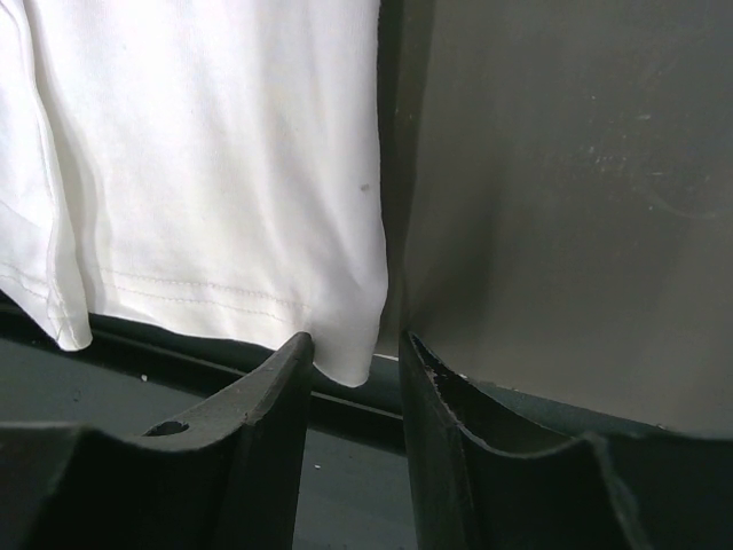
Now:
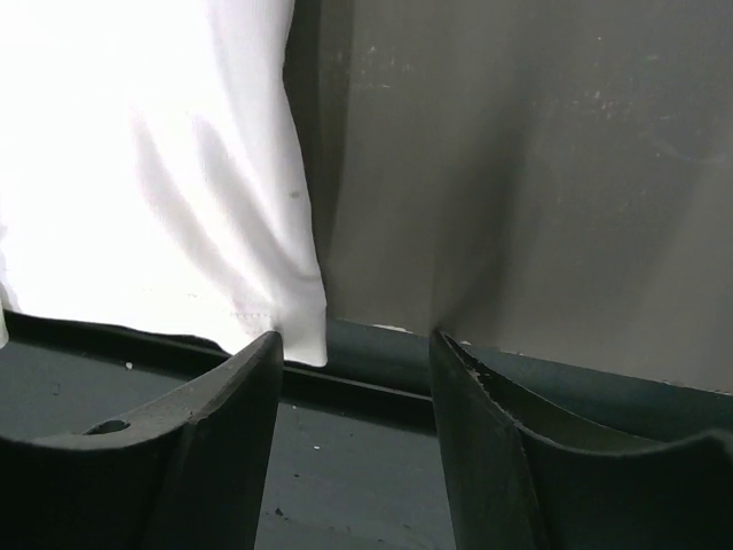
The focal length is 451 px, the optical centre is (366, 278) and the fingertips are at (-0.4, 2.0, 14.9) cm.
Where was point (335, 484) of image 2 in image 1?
[334, 503]
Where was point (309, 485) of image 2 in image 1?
[310, 503]
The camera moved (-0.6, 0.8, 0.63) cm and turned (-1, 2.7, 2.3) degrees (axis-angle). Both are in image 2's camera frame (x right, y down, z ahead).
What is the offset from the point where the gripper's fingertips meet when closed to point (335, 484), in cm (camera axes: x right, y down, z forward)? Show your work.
Same point in image 1: (334, 503)
Lens distortion: small
With the camera's turn undone = (334, 503) rotated by (1, -2.7, -2.3) degrees = (322, 496)
Disparity in x = 322 - 335 = -13 px
Pixels from centre = 322 - 366 = -44 px
Depth = (focal length * move right - pixels from centre * move ahead) / disparity = (451 * (-0.6) - (-44) * 0.63) / (-13) = (-270.6 - (-27.72)) / (-13) = -242.88 / (-13) = 18.7 cm
Right of the camera = (x - centre x) * depth / focal length = (335 - 366) * 18.7 / 451 = -1.3 cm
Down from the camera = (y - centre y) * depth / focal length = (484 - 278) * 18.7 / 451 = 8.5 cm
From the fingertips = (right, down, depth) - fingertips = (-1.3, 8.5, 18.7) - (-0.4, 2.0, 14.9) = (-0.9, 6.5, 3.8) cm
Between the fingers? no
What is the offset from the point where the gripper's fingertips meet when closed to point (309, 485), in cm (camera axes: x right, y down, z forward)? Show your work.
Same point in image 1: (310, 503)
Lens distortion: small
With the camera's turn undone = (310, 503) rotated by (1, -2.7, -2.3) degrees = (298, 497)
Disparity in y = 497 - 485 = 12 px
Pixels from centre = 497 - 278 = 219 px
Depth = (focal length * move down - pixels from centre * move ahead) / disparity = (451 * 0.8 - 219 * 0.63) / 12 = (360.8 - 137.97) / 12 = 222.83 / 12 = 18.6 cm
Right of the camera = (x - centre x) * depth / focal length = (309 - 366) * 18.6 / 451 = -2.4 cm
Down from the camera = (y - centre y) * depth / focal length = (485 - 278) * 18.6 / 451 = 8.5 cm
From the fingertips = (right, down, depth) - fingertips = (-2.4, 8.5, 18.6) - (-0.4, 2.0, 14.9) = (-2.0, 6.5, 3.7) cm
Between the fingers? no
